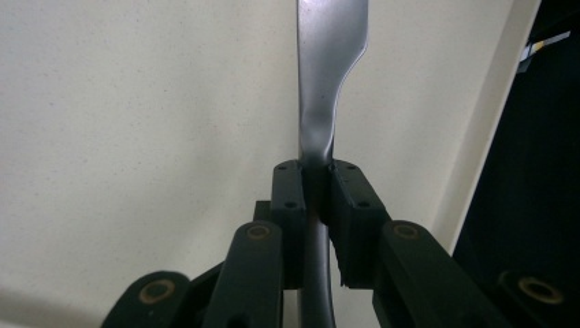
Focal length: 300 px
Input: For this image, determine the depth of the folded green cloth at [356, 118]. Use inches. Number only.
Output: not in the image
Input: depth from camera for the knife at [328, 67]
Use inches. Number only.
Output: 3.6
Input: What depth does the camera see the spot at pixel [225, 93] at (inches)? Number only.
Output: 5.9
Input: Is the gap between the camera and the spot at pixel [36, 119] smaller than 2.9 inches? Reply YES or NO.
Output: NO
